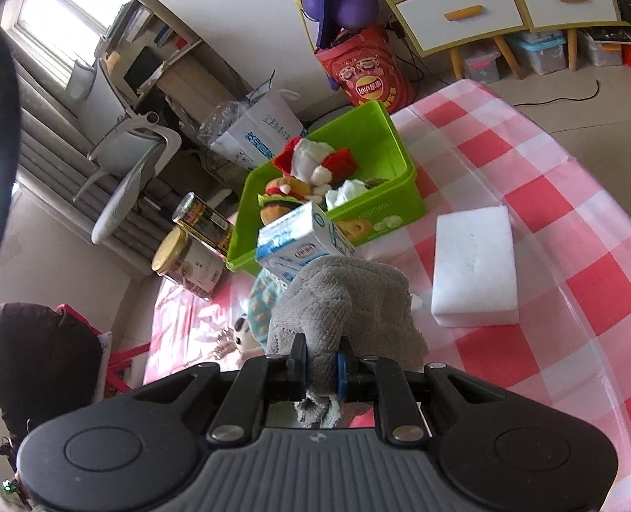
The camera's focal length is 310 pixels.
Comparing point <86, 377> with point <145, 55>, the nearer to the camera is point <86, 377>.
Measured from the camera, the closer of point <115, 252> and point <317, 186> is point <317, 186>.
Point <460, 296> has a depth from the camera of 0.21 m.
